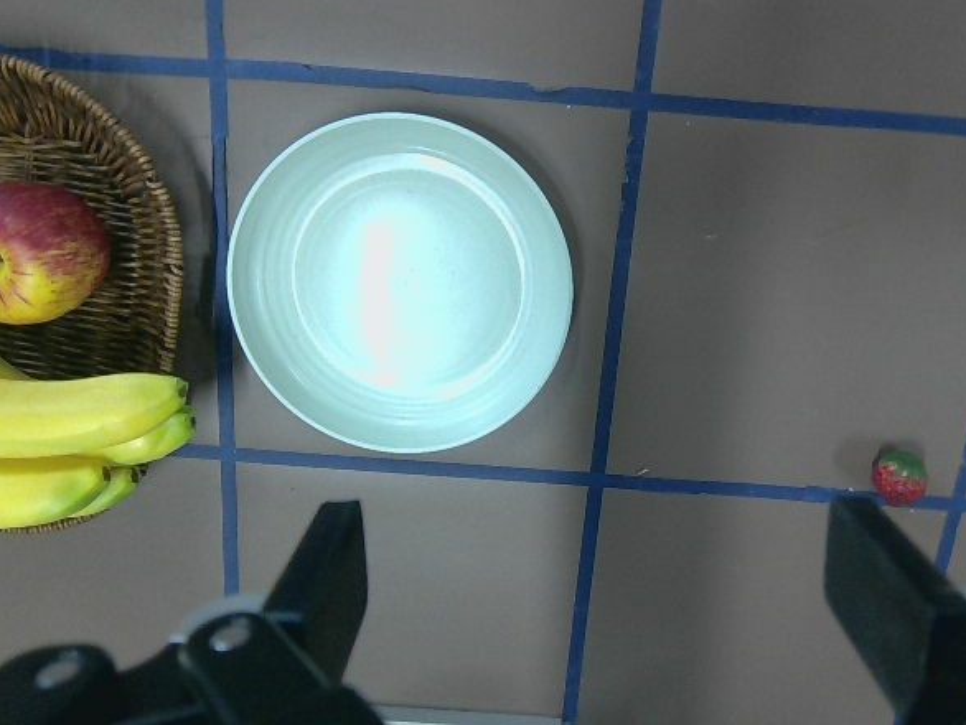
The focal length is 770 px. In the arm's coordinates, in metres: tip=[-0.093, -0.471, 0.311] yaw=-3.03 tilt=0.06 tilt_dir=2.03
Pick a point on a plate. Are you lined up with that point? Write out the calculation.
Plate: at (399, 272)
Where the gripper would land: (560, 264)
Error right in the picture ≈ -0.094 m
Error up in the picture ≈ -0.006 m
Picture right, in the arm's axes = (cos(yaw), sin(yaw)) = (cos(-3.03), sin(-3.03)) = (-0.994, -0.111)
Picture up, in the arm's axes = (-sin(yaw), cos(yaw)) = (0.111, -0.994)
Move = error right × picture right + error up × picture up = -0.094 × (-0.994, -0.111) + (-0.006) × (0.111, -0.994) = (0.093, 0.016) m
New position = tip + move = (-0.093, -0.471) + (0.093, 0.016) = (0.000, -0.455) m
Length of the move = √(0.093² + 0.016²) = 0.094 m
Lined up (within 0.02 m)? 0.094 ≥ 0.02, so no
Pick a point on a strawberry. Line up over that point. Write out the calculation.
Strawberry: at (897, 473)
Where the gripper would land: (560, 264)
Error right in the picture ≈ 0.205 m
Error up in the picture ≈ -0.135 m
Picture right, in the arm's axes = (cos(yaw), sin(yaw)) = (cos(-3.03), sin(-3.03)) = (-0.994, -0.111)
Picture up, in the arm's axes = (-sin(yaw), cos(yaw)) = (0.111, -0.994)
Move = error right × picture right + error up × picture up = 0.205 × (-0.994, -0.111) + (-0.135) × (0.111, -0.994) = (-0.219, 0.111) m
New position = tip + move = (-0.093, -0.471) + (-0.219, 0.111) = (-0.312, -0.360) m
Length of the move = √((-0.219)² + 0.111²) = 0.246 m
Lined up already (within 0.02 m)? 0.246 ≥ 0.02, so no
